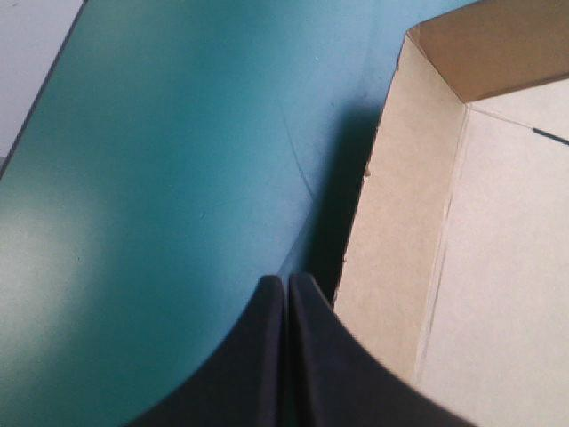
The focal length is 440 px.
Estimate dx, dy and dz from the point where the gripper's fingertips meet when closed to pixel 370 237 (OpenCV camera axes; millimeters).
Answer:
(49, -5, 133)

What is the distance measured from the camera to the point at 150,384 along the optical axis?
256mm

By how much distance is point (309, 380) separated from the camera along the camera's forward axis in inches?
2.78

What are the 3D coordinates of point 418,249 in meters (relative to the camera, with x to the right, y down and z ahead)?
(0.090, 0.038, 0.290)

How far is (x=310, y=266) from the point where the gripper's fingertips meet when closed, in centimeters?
17.0

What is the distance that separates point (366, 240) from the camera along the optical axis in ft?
0.820

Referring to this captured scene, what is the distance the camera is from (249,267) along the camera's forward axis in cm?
27.9

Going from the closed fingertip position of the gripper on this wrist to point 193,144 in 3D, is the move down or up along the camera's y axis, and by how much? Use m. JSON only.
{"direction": "up", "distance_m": 0.061}

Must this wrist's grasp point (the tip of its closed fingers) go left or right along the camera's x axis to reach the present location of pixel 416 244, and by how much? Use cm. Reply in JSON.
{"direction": "right", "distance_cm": 8.7}

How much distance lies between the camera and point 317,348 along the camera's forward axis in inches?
3.17

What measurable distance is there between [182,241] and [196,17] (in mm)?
147

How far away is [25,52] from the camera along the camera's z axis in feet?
0.852

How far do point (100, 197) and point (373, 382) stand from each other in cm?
23.1

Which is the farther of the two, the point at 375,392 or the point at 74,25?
the point at 74,25

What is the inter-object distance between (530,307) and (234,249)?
0.717ft

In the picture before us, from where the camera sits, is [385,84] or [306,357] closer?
[306,357]

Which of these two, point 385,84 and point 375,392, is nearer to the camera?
point 375,392

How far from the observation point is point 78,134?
0.867ft

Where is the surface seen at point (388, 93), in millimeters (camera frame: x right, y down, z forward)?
(64, -59, 264)

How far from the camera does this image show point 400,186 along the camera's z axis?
0.898 ft

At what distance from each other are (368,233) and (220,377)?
189 mm

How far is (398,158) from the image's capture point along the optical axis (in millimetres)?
273

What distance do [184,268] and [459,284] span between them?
18.9 centimetres

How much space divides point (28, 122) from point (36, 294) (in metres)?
0.098

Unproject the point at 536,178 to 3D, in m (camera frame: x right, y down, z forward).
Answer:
(0.193, -0.010, 0.337)
